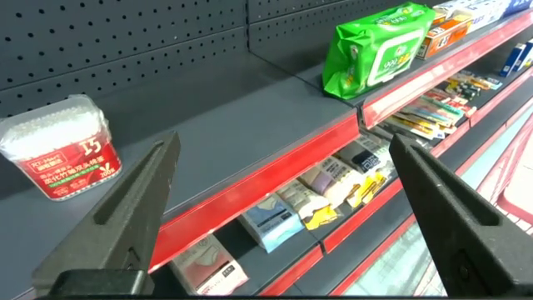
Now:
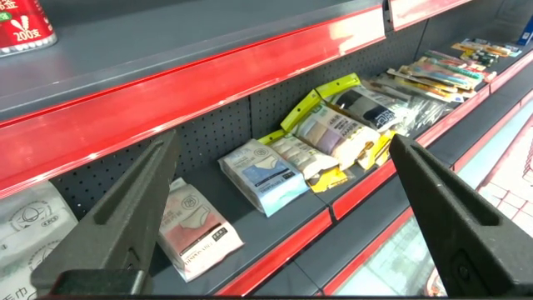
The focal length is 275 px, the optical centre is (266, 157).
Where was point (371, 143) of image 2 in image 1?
[358, 185]
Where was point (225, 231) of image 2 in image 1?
[232, 268]
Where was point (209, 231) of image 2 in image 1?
[219, 268]
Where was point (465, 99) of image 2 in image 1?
[446, 135]
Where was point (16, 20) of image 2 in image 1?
[102, 166]
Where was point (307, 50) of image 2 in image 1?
[297, 163]
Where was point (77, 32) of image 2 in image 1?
[133, 155]
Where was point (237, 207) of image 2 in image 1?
[242, 243]
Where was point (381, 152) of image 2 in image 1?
[367, 192]
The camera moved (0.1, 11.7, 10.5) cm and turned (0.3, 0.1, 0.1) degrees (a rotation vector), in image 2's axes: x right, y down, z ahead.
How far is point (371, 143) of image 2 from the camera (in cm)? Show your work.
Match in image 1: (358, 185)
Lens distortion: small
With the camera's turn undone = (358, 185) rotated by (-0.3, -0.1, -0.1) degrees = (358, 186)
Disparity in y = 186 − 143 = 43 px
Pixels from centre = 186 − 157 = 29 px
Depth = (focal length × move down − pixels from centre × move ahead) ÷ disparity = (275 × 11.7 − 29 × 10.5) ÷ 43 = (3217.5 − 304.5) ÷ 43 = 2913 ÷ 43 = 67.7 cm
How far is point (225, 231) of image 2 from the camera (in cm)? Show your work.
Match in image 1: (232, 268)
Lens distortion: small
With the camera's turn undone = (232, 268) rotated by (-0.3, -0.1, -0.1) degrees = (232, 270)
Disparity in y = 270 − 231 = 39 px
Pixels from centre = 270 − 157 = 113 px
Depth = (focal length × move down − pixels from centre × move ahead) ÷ disparity = (275 × 11.7 − 113 × 10.5) ÷ 39 = (3217.5 − 1186.5) ÷ 39 = 2031 ÷ 39 = 52.1 cm
